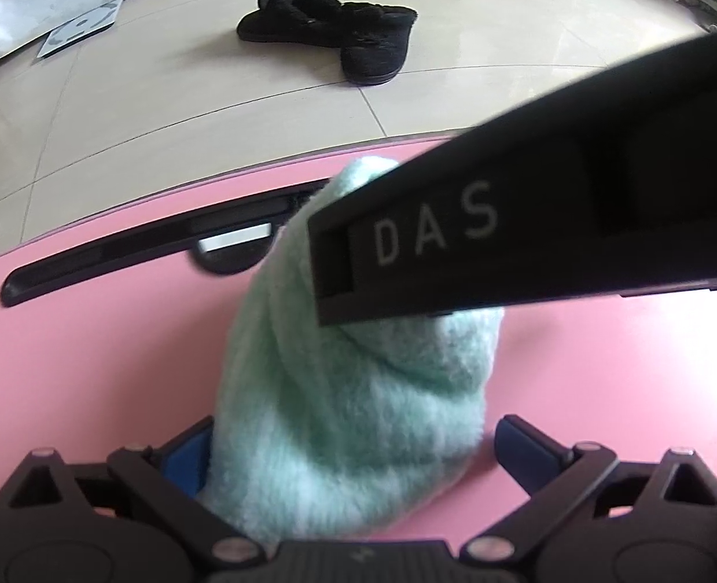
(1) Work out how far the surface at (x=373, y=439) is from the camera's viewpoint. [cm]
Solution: 10.5 cm.
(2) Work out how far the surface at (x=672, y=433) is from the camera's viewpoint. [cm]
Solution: 13.4 cm.
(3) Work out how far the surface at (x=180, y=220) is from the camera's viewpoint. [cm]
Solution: 18.4 cm.
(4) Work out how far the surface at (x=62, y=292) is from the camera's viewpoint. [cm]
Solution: 16.9 cm.
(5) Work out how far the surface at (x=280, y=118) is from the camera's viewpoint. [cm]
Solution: 61.4 cm.
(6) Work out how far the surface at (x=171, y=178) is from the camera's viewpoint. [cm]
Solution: 56.0 cm.
